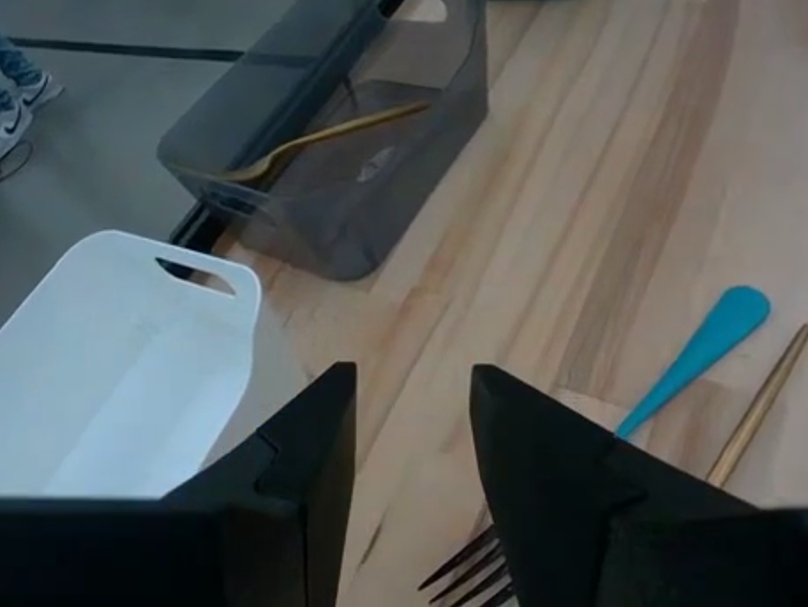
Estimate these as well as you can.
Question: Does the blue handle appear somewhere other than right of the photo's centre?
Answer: no

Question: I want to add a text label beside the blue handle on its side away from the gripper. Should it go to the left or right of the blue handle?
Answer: right

